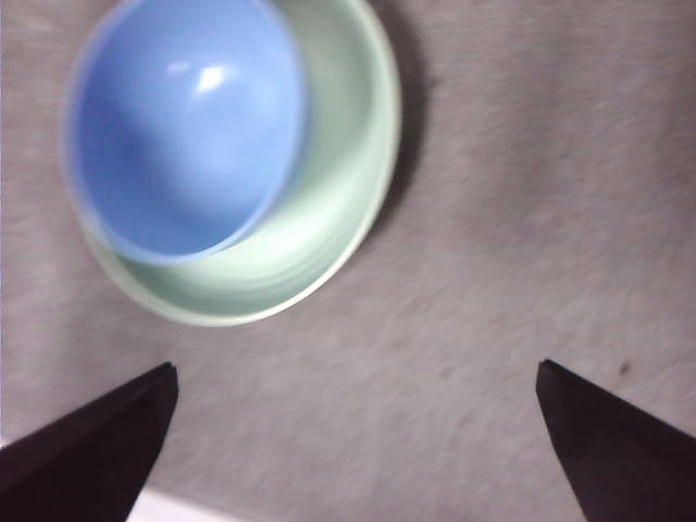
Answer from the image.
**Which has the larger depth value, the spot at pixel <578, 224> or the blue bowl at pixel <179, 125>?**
the blue bowl at pixel <179, 125>

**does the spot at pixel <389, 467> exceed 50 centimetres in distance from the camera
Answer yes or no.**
no

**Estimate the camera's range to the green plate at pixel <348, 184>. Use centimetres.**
26.3 centimetres

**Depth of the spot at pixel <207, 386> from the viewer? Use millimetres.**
299 millimetres

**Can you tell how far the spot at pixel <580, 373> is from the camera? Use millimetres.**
234 millimetres

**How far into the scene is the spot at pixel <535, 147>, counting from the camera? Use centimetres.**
24.0 centimetres

